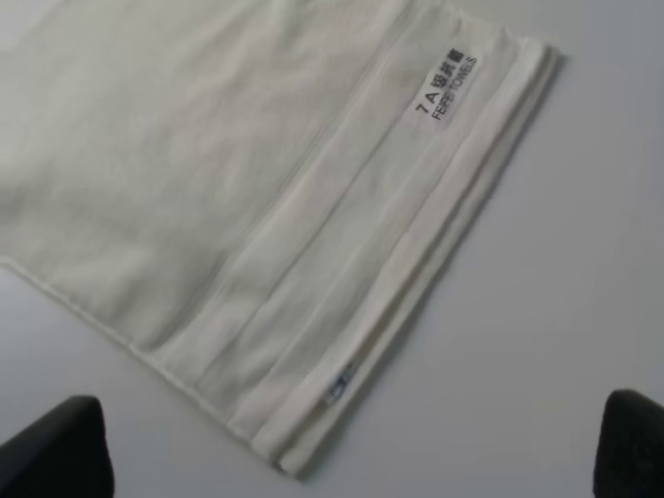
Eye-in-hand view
### Quick sanity check: the spot at pixel 58,421 more than 20 cm out from the camera?
nope

### Looking at this photo, would you say the spot at pixel 29,91 is nearer to the camera than the spot at pixel 454,371?
nope

### How far does the camera sit from the spot at pixel 534,158 in centimeters? Round it.
The depth of the spot at pixel 534,158 is 42 cm.

### Could you estimate how far the spot at pixel 147,342 is from the camera in centimeters? Round it.
The distance from the camera to the spot at pixel 147,342 comes out to 39 cm.

